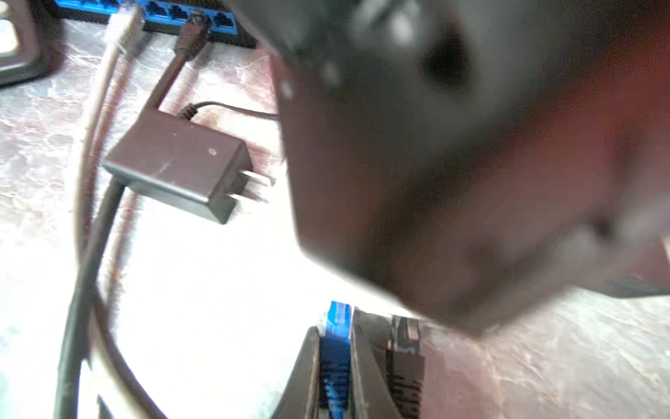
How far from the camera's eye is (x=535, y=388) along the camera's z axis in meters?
0.105

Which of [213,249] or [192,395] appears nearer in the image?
[192,395]

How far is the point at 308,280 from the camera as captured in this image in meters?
0.113

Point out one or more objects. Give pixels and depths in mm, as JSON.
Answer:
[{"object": "blue plug", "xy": [335, 348], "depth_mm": 79}, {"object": "grey plug", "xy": [123, 22], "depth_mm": 147}, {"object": "loose black plug", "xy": [404, 348], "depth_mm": 103}]

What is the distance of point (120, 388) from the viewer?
0.088m

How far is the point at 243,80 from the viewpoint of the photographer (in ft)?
0.519

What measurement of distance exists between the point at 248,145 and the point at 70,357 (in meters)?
0.110

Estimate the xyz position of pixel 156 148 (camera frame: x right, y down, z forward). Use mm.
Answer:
(-76, -22, 102)

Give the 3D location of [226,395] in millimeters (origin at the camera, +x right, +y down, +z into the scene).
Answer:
(-41, 71, 93)

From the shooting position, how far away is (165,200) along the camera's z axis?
11.2 cm

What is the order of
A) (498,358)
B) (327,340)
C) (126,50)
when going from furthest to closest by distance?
(126,50)
(498,358)
(327,340)

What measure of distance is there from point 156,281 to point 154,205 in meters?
0.037

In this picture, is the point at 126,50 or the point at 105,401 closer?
the point at 105,401

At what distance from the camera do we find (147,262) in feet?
0.356

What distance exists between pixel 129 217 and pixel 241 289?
0.066 m

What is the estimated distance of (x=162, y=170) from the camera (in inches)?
3.91

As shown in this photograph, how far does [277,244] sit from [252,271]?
17mm

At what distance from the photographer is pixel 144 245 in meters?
0.111
